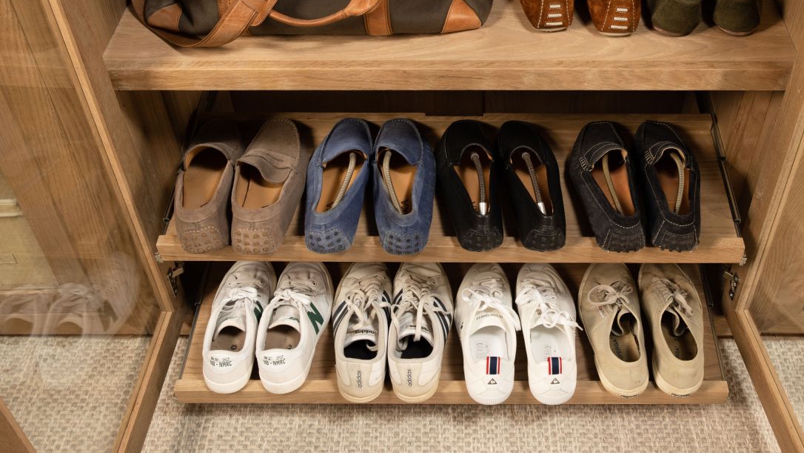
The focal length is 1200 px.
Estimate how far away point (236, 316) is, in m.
2.15
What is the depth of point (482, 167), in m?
2.15
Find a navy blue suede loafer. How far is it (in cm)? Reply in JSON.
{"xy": [337, 187], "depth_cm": 213.7}
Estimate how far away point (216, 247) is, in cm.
204.2
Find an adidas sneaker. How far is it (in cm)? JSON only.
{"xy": [418, 330], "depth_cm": 210.2}
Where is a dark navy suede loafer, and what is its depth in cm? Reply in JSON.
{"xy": [403, 187], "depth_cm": 213.7}
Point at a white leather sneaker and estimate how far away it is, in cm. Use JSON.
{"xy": [363, 330], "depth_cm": 213.6}
